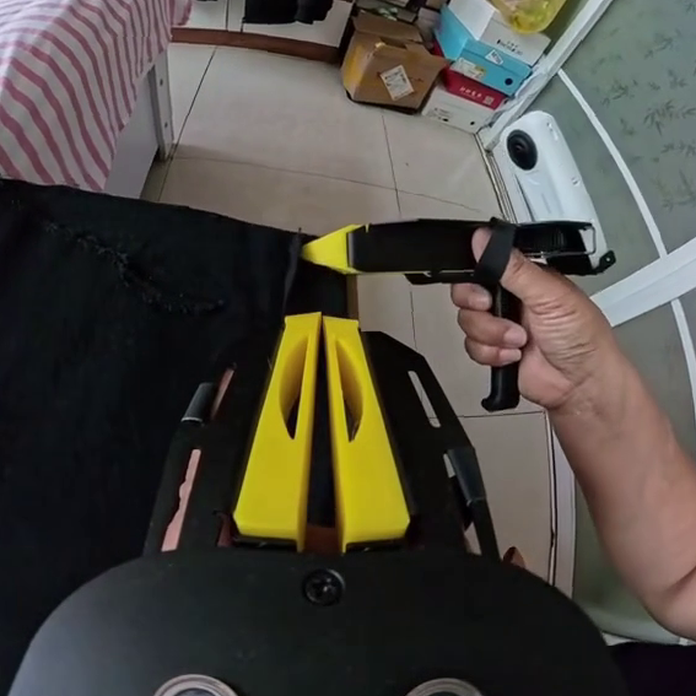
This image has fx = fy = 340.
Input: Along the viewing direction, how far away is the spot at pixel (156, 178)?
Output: 96.5 centimeters
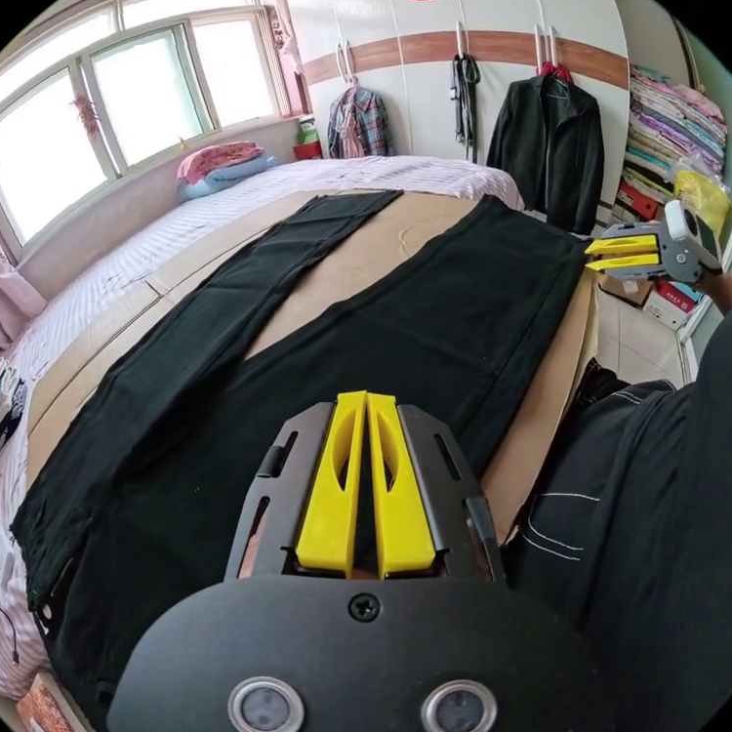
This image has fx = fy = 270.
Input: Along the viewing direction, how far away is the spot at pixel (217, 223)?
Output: 114.4 centimeters
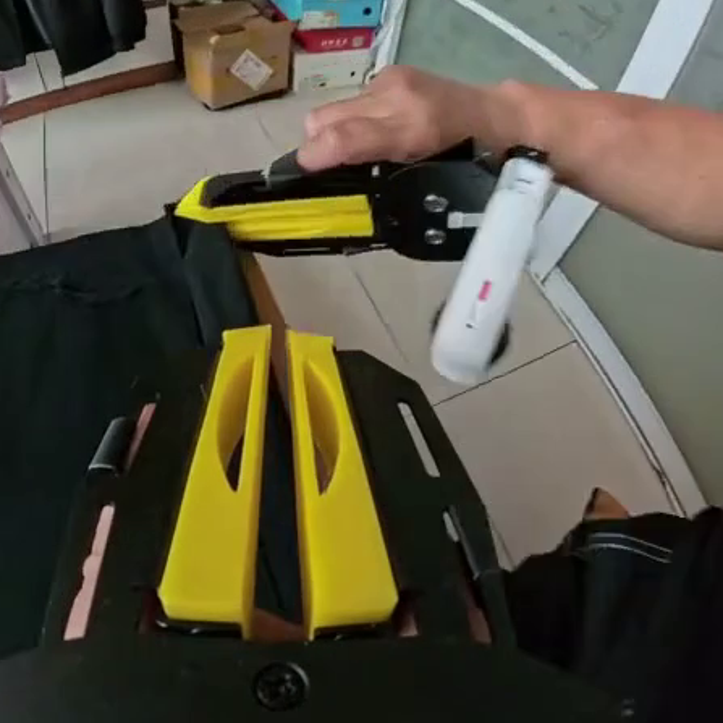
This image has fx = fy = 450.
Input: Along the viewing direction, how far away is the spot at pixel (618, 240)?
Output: 122.0 centimeters
